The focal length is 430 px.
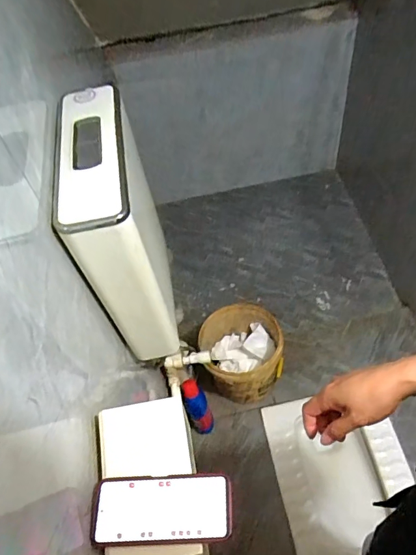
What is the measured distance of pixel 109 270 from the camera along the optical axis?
0.70 m

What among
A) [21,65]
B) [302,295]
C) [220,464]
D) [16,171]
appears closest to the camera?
[16,171]

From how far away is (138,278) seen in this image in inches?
28.74

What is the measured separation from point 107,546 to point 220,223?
1.64 m

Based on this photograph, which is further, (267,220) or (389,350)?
(267,220)

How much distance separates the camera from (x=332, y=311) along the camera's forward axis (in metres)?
1.65

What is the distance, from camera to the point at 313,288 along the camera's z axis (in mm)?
1698

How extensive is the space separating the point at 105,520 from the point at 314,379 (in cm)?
109.3

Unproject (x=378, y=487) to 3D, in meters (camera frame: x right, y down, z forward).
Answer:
(0.524, 0.642, 1.199)

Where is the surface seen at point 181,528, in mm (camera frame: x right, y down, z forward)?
(-32, 294, 467)

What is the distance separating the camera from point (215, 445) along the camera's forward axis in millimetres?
1291

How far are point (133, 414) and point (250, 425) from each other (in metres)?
0.84

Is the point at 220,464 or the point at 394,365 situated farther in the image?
the point at 220,464

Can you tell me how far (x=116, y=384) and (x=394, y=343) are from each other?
1024mm

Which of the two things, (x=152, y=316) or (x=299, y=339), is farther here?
(x=299, y=339)

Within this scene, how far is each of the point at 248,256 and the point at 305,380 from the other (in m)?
0.62

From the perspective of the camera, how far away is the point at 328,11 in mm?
1769

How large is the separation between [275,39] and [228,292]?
0.86 metres

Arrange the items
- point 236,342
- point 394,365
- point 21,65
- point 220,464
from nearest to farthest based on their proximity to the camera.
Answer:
point 394,365 → point 21,65 → point 220,464 → point 236,342

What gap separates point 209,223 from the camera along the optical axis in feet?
6.57

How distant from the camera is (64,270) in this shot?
2.136 feet

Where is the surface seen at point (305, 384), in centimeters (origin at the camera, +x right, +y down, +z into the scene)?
(34.2, 37.5, 143.9)

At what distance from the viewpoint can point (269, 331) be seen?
1.40 meters
